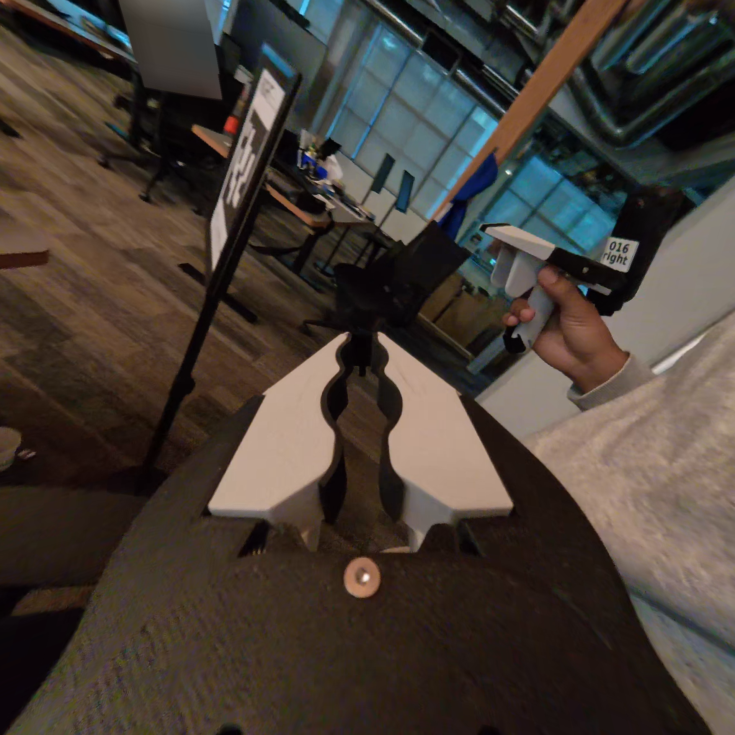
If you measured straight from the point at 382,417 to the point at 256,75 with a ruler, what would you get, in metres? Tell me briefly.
1.807m
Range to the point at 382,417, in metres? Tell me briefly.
Roughly 2.087m.
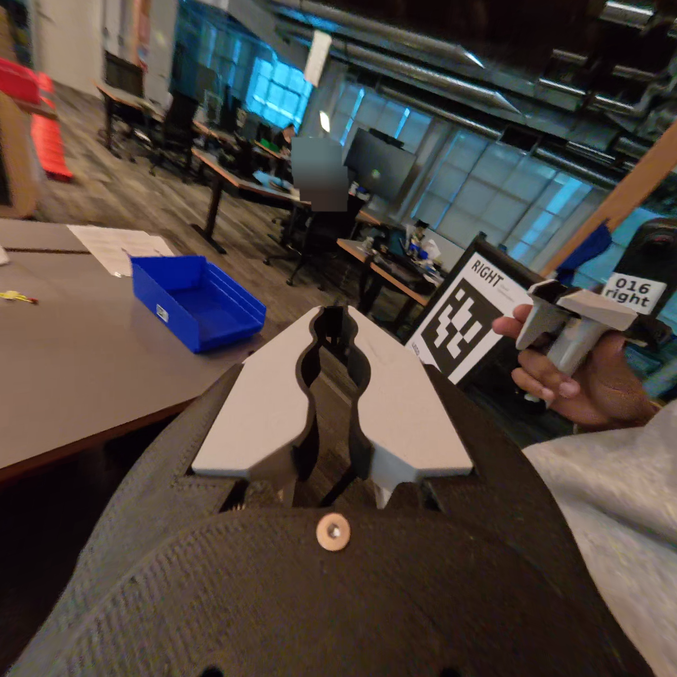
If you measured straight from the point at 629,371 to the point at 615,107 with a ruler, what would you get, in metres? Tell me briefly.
4.541m
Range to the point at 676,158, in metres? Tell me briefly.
Roughly 1.755m.
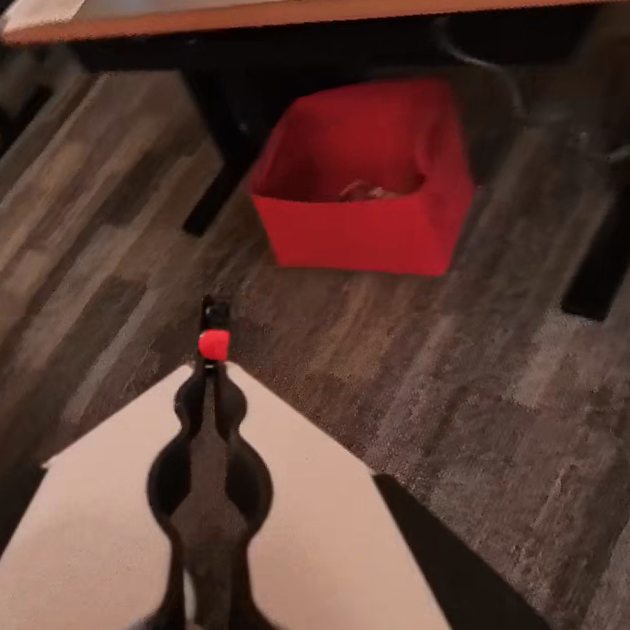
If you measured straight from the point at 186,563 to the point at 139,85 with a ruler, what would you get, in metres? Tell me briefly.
1.921m
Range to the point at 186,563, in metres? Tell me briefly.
Roughly 1.093m.
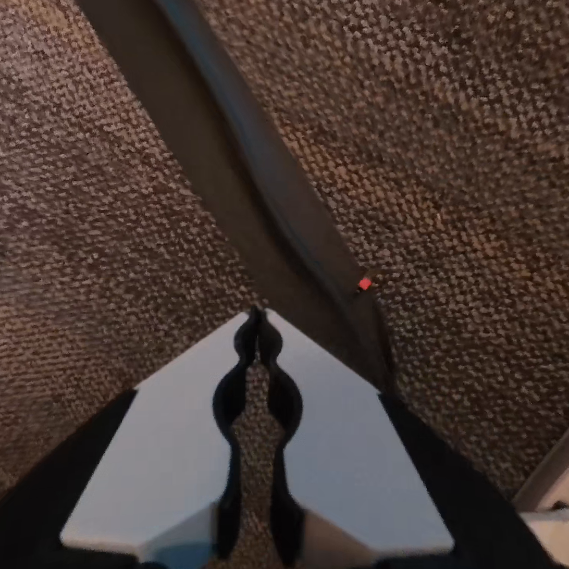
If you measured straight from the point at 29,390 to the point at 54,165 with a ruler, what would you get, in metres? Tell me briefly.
0.211m
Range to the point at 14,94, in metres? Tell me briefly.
Roughly 0.379m.
